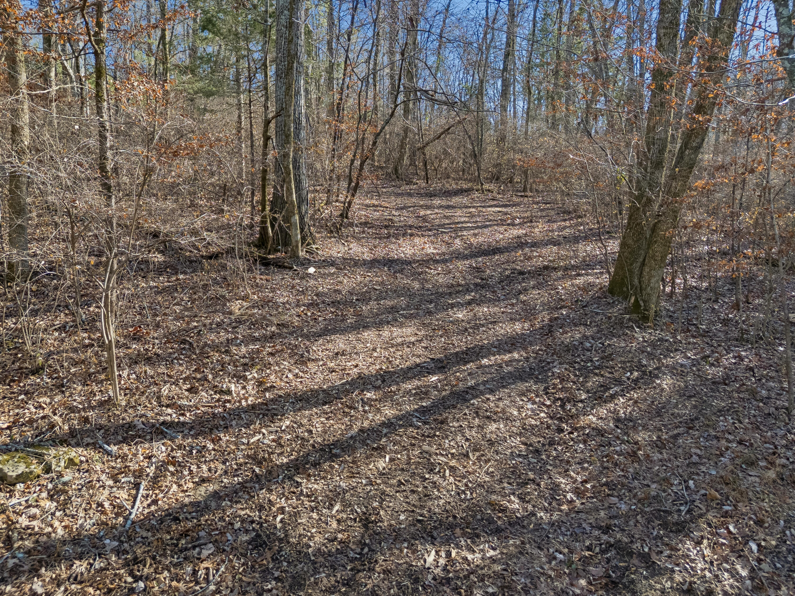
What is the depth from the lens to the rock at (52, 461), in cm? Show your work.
Opposite edges: (35, 454), (78, 455)
Real size across the view ≈ 33.0 cm
Size in pixels = √((78 − 35)² + (455 − 454)²) = 43 px
Focal length ≈ 550 px
Depth = focal length × real size ÷ size in pixels = 550 × 33.0 ÷ 43 = 422.1 cm
